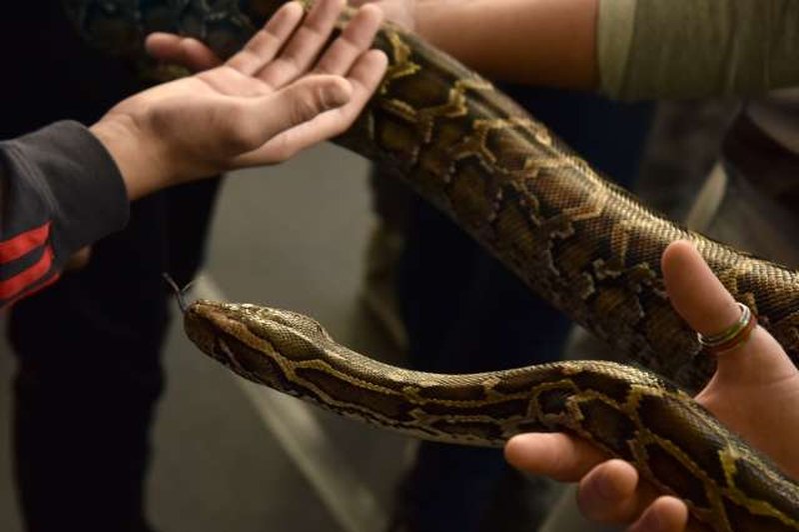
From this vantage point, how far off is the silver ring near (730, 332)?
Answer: The silver ring near (730, 332) sits about 23.4 inches away.
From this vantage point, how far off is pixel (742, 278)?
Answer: Pixel (742, 278) sits about 28.4 inches away.
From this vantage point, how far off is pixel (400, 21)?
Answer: Pixel (400, 21) sits about 33.3 inches away.
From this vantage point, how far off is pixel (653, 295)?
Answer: Pixel (653, 295) sits about 29.5 inches away.
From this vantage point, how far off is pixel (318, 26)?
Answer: Pixel (318, 26) sits about 31.4 inches away.
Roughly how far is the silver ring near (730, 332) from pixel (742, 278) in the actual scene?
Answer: It comes to 5.2 inches.
